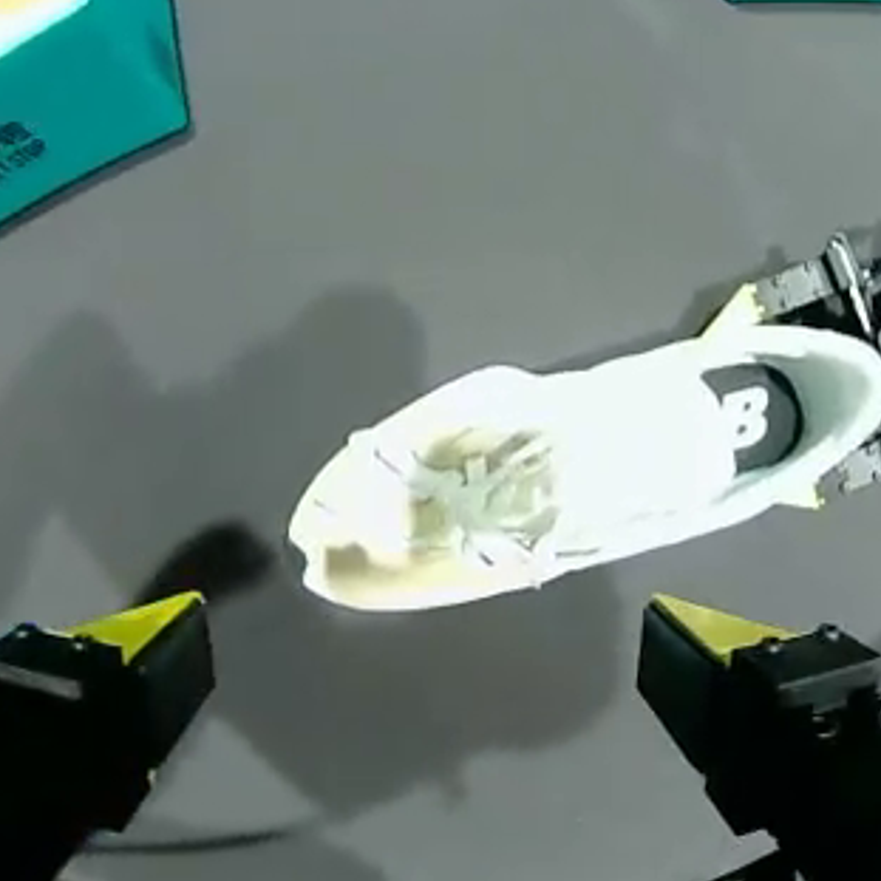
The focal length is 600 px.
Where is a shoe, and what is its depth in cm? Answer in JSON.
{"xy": [514, 480], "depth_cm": 23.3}
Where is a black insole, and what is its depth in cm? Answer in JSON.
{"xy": [760, 400], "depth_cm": 28.2}
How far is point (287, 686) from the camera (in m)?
0.312
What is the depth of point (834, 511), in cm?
31.6
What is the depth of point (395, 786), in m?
0.306
